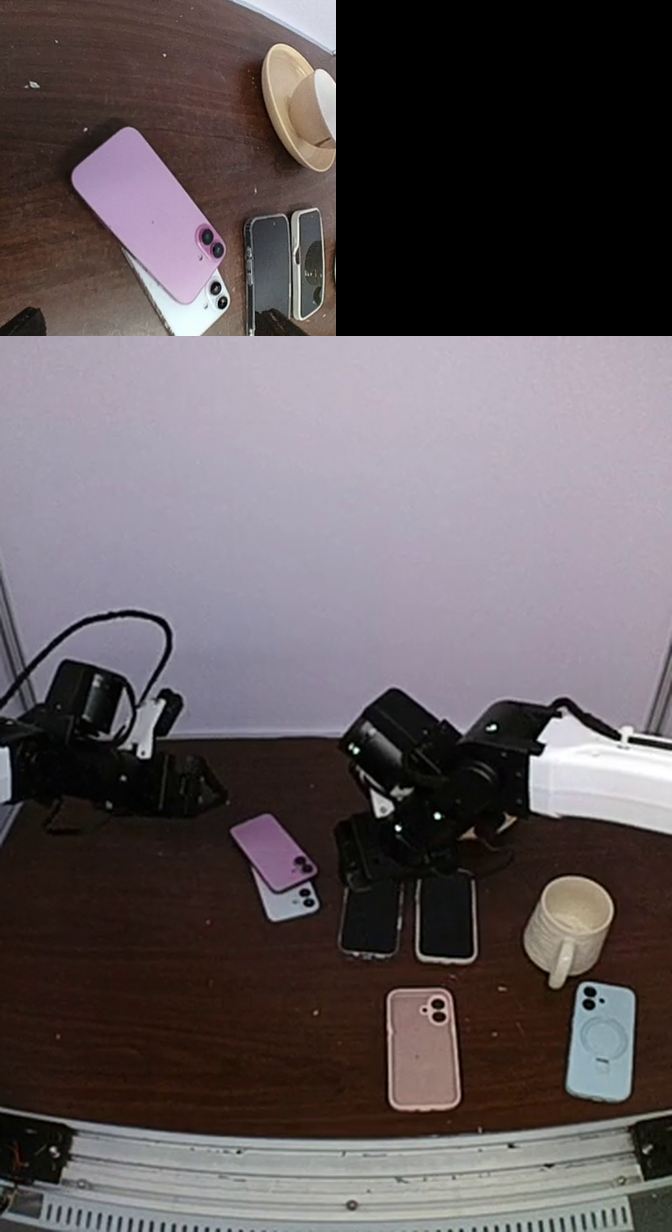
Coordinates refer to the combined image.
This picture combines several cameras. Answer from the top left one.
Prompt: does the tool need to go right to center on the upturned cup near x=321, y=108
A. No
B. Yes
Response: B

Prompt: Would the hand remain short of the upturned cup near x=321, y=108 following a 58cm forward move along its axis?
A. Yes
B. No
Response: B

